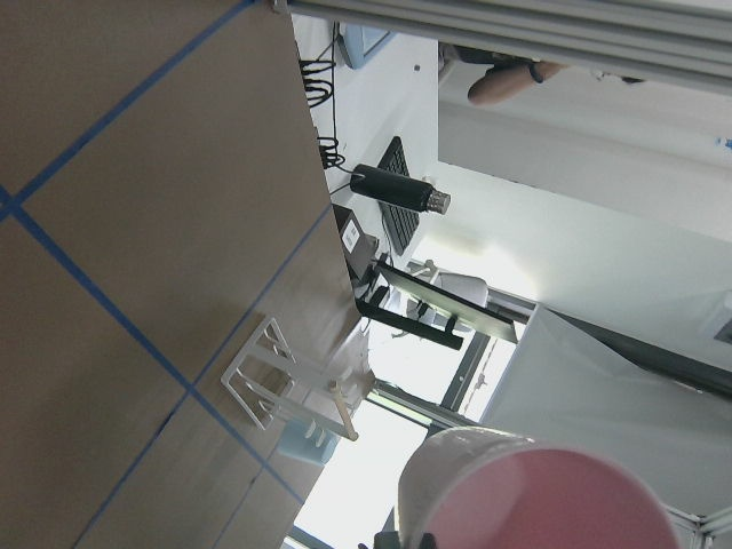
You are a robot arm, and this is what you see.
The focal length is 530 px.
Looking through the camera, the spot at (287, 135) is about 75.6 cm away.
The distance separating the spot at (287, 135) and the spot at (252, 305) is roughly 26.5 cm.
distance from the spot at (533, 28) to the spot at (699, 165) is roughly 222.2 cm
From the spot at (166, 265) to the spot at (66, 237) it is 14.1 cm.
The spot at (66, 237) lies at roughly 49.6 cm from the camera.
Looking at the spot at (533, 28) and the spot at (166, 265), the camera sits closer to the spot at (533, 28).
The camera sees the spot at (699, 165) at a depth of 229.6 cm.
Comparing the spot at (252, 305) and the spot at (284, 397), the more distant object is the spot at (284, 397).
